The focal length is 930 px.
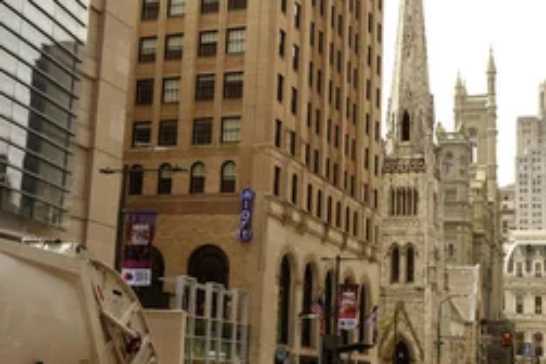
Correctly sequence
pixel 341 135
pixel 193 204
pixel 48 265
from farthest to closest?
pixel 341 135 → pixel 193 204 → pixel 48 265

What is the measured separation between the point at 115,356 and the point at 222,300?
34.3m

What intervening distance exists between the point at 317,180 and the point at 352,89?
41.2 ft

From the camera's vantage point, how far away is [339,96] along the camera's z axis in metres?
71.4

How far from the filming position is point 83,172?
132 ft

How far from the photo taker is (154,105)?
193 feet

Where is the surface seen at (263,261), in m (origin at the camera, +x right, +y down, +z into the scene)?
(-0.60, 4.59, 54.21)

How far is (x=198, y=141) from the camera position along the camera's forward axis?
188 feet

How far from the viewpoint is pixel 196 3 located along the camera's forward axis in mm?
59216

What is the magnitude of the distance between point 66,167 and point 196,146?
20.0 meters

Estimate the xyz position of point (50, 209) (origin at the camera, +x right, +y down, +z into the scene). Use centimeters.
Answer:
(-876, 106, 3621)

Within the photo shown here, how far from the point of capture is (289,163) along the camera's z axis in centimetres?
5915

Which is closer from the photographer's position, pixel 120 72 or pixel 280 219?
pixel 120 72

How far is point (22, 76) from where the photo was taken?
112ft

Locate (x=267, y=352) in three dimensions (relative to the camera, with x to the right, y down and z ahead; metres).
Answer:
(-0.35, 9.94, 54.52)

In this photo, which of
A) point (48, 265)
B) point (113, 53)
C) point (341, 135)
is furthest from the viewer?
point (341, 135)

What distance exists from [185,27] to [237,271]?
1632 centimetres

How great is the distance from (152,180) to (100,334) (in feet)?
138

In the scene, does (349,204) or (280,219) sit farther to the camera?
(349,204)

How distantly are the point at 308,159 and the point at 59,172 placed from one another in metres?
29.3

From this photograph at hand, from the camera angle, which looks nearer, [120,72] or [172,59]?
[120,72]

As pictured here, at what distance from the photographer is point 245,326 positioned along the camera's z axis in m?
52.7

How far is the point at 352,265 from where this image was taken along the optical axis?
71.7 metres
